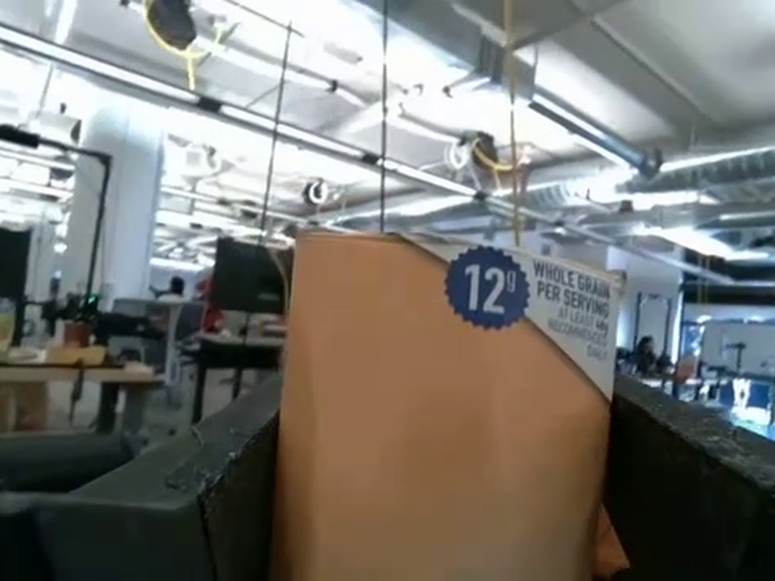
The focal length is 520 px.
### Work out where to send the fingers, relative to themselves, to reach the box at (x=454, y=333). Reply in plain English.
Move 0.003 metres to the left, 0.024 metres up and 0.027 metres back.

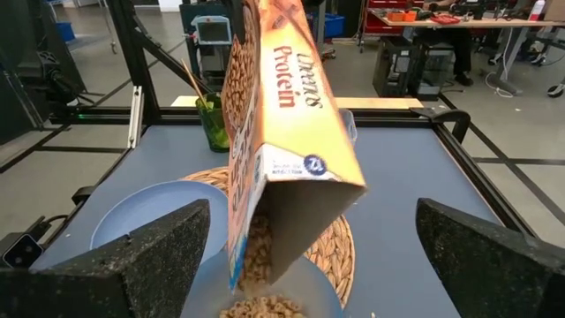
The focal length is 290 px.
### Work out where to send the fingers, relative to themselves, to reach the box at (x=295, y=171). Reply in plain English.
Move 0.005 metres to the left, 0.004 metres up and 0.029 metres forward.

